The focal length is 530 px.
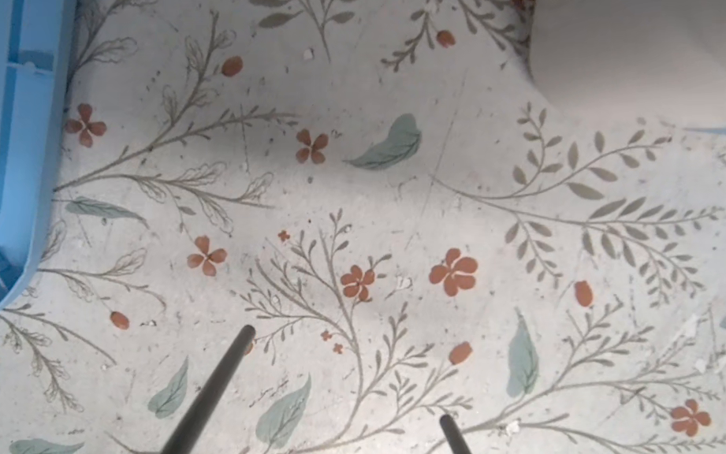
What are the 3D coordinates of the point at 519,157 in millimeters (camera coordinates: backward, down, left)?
(-200, -22, -54)

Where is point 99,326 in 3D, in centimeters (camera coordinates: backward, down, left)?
(-19.5, 3.7, 10.4)

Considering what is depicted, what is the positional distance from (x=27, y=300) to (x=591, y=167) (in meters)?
0.22

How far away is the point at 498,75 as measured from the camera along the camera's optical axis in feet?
0.65

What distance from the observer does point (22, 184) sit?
0.617ft

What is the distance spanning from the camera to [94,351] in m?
0.20

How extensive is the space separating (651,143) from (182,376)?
7.47 inches

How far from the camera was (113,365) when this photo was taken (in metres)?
0.20

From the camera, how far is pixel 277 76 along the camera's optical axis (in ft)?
0.64

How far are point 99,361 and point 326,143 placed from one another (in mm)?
119

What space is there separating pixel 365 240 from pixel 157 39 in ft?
0.33

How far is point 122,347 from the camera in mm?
196

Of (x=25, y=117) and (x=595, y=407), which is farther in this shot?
(x=595, y=407)

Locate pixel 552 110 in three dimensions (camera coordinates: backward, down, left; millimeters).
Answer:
(-200, -37, -65)

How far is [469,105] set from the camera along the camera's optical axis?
0.20 m

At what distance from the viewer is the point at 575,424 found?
20.8 cm

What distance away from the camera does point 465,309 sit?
0.20 m

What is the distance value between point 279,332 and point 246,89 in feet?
0.28

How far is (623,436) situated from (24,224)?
0.24m
